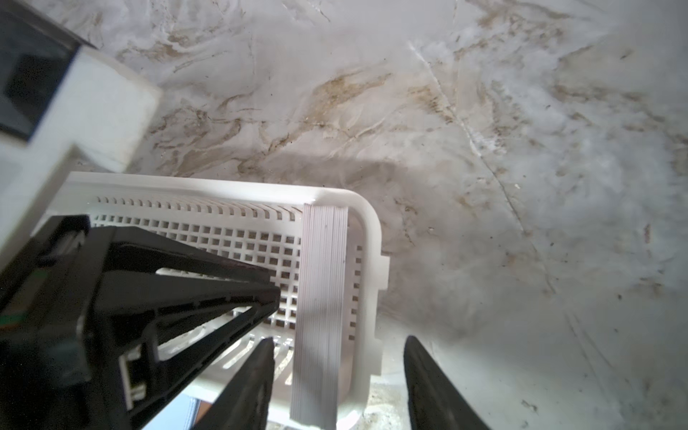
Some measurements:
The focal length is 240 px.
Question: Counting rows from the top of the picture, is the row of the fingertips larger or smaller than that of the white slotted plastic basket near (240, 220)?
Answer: Larger.

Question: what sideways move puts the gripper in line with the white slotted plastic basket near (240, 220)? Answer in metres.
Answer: Left 0.069 metres.

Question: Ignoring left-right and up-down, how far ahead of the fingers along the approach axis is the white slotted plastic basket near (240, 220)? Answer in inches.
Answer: Around 3.7 inches.

